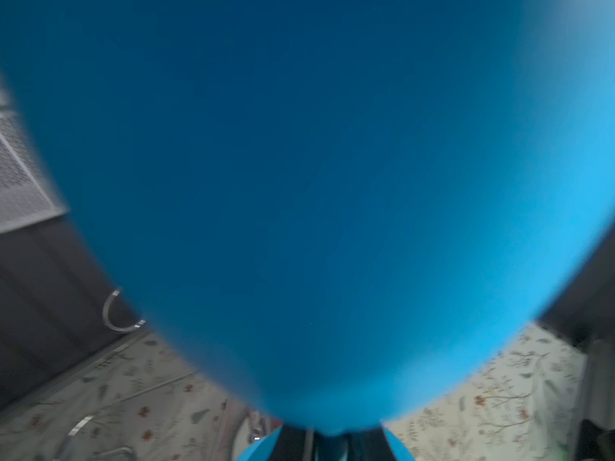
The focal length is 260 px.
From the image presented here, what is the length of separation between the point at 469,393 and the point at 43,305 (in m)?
0.79

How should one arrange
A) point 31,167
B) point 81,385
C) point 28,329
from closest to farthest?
point 31,167 < point 28,329 < point 81,385

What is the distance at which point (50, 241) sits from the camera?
448 mm

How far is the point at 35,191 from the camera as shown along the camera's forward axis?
0.31m

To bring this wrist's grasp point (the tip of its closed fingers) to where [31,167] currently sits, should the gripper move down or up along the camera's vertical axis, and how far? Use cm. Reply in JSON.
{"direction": "up", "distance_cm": 11.2}

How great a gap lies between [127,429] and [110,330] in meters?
0.20

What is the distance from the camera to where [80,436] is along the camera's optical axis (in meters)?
0.47

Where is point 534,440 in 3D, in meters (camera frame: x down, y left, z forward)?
(0.345, -0.399, 0.419)

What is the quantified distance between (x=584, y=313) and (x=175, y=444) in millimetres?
880

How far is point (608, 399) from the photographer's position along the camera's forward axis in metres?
0.46

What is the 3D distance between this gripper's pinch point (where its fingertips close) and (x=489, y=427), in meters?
0.55

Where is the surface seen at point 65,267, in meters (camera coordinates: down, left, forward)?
(0.060, 0.410, 0.478)

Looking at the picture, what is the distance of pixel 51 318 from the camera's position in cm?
50.2

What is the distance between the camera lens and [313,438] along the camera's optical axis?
6.4 cm

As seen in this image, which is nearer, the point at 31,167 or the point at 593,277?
the point at 31,167

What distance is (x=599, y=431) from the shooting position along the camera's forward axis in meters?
0.41

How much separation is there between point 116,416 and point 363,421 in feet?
1.97

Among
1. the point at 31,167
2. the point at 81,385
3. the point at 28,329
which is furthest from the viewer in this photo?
the point at 81,385

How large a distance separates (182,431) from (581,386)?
76.5 centimetres

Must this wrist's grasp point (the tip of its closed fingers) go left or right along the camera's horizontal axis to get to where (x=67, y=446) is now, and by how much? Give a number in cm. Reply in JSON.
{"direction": "left", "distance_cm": 39.8}

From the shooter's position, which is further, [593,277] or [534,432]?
[593,277]

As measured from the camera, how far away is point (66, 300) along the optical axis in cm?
50.5

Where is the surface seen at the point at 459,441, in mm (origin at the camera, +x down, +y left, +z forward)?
(343, -266, 427)

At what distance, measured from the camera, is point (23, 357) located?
19.79 inches

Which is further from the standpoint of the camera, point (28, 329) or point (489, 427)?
point (28, 329)

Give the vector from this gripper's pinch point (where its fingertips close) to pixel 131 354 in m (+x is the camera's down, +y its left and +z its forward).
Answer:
(0.188, 0.366, 0.469)

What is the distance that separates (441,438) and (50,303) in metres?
0.72
